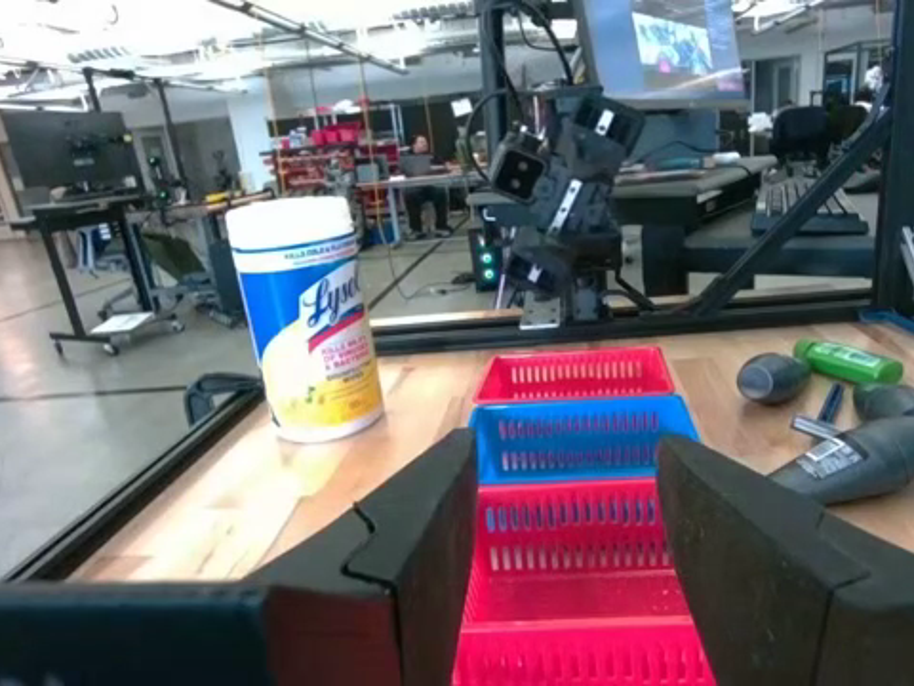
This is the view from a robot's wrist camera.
Query: what is distance of the red basket at x=614, y=372 to the camera
Result: about 0.459 m
Query: Check: the red basket at x=614, y=372 lies to the left of the end effector? Reply YES or NO.
Result: NO
